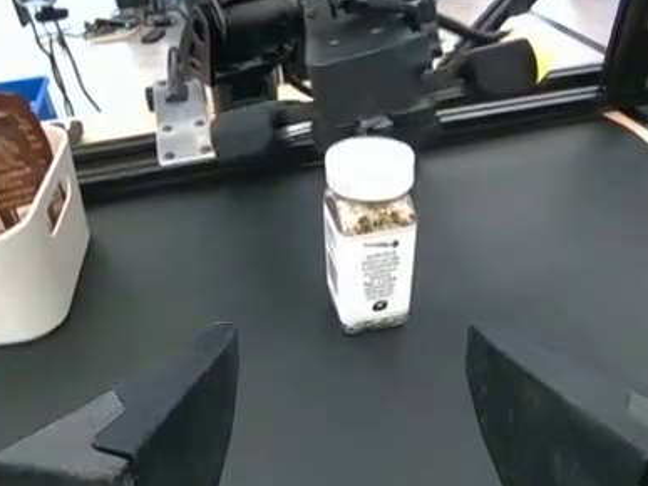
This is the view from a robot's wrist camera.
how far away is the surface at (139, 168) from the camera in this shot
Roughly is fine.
0.45 m.

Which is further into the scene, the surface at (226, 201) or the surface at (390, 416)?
The surface at (226, 201).

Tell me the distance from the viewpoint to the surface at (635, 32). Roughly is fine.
0.50 m.

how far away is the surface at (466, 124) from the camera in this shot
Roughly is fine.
0.50 m.

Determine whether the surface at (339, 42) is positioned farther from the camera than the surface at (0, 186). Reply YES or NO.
NO.

